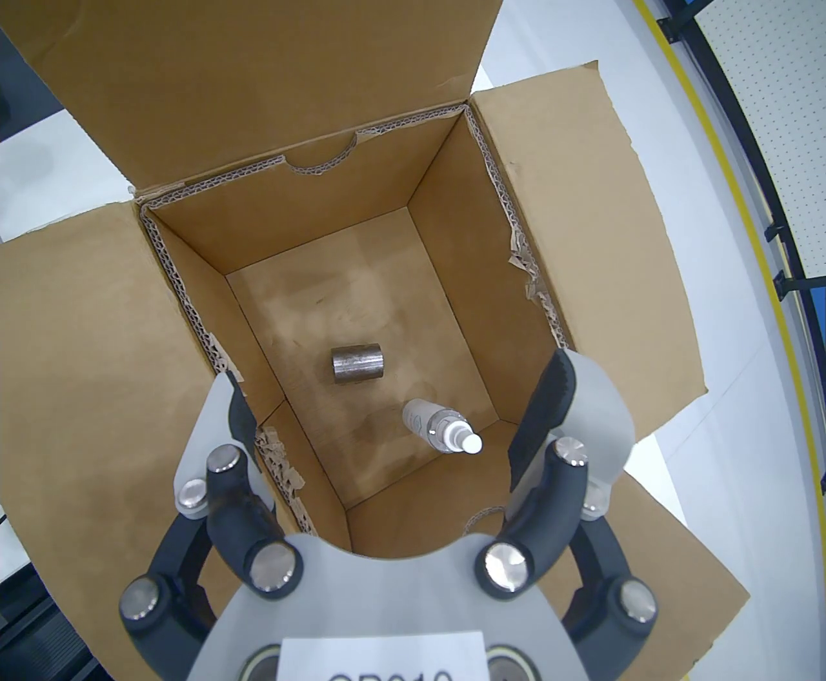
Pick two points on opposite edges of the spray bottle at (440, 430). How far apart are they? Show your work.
Physical size ≈ 3.6 cm
Opposite edges: (430, 444), (455, 411)
Size in the image = sqrt((455 - 430)^2 + (444 - 411)^2) = 41 px
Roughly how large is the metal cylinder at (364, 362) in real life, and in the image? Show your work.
Physical size ≈ 5.2 cm
Opposite edges: (332, 366), (384, 361)
Size in the image = sqrt((384 - 332)^2 + (366 - 361)^2) = 52 px
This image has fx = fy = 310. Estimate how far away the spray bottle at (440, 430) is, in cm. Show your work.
Distance from the camera = focal length * physical size / size in the image = 310 * 3.6 / 41 = 27.2 cm
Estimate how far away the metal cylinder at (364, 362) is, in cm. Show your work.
Distance from the camera = focal length * physical size / size in the image = 310 * 5.2 / 52 = 31.0 cm
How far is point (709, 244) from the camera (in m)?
1.364
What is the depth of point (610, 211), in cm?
23.7
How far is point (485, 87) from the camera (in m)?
0.398
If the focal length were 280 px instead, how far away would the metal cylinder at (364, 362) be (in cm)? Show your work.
Distance from the camera = focal length * physical size / size in the image = 280 * 5.2 / 52 = 28.0 cm
